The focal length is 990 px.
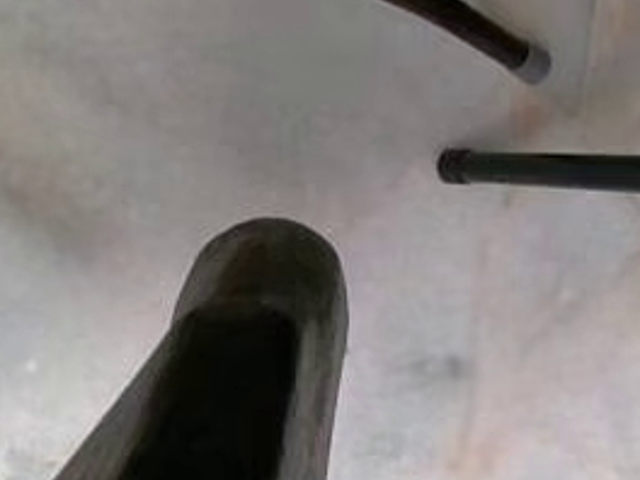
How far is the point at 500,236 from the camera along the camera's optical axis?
659 millimetres

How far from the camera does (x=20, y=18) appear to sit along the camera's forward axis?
0.663m

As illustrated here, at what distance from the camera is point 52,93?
2.171ft

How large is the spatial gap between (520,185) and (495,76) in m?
0.095

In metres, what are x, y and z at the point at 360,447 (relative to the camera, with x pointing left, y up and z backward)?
(-0.028, -0.138, -0.659)

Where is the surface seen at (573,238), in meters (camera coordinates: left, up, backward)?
(-0.174, 0.000, -0.658)

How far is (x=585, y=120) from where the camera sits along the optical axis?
658 mm

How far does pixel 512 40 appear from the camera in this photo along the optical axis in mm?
642

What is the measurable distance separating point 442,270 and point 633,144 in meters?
0.159

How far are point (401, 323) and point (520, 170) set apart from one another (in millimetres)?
135

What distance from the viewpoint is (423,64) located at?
2.166 feet

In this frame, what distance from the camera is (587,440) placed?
0.654 meters

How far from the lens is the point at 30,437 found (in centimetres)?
66.1

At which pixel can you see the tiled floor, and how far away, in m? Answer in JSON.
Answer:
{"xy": [93, 54], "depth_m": 0.661}

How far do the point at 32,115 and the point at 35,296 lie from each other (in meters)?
0.118
